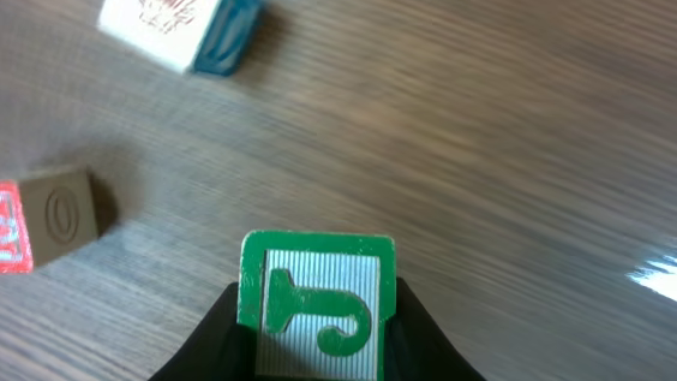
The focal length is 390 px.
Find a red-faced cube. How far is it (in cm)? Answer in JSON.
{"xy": [22, 220], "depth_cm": 12.2}
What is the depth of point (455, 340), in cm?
13.7
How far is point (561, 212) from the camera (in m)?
0.125
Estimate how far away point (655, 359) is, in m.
0.127
